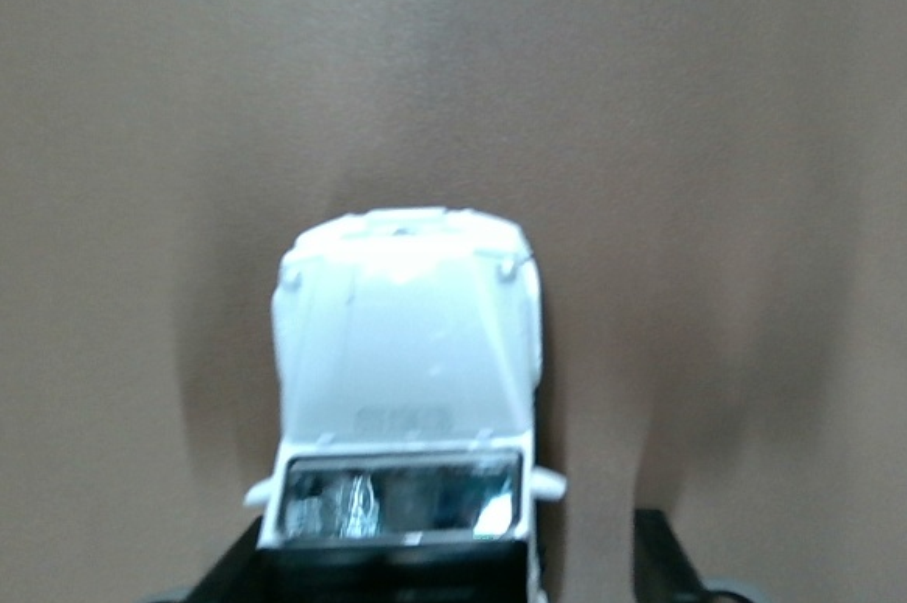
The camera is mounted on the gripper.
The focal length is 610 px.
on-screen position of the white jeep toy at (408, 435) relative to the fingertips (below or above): Above.
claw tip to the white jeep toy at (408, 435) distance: 0.06 m.
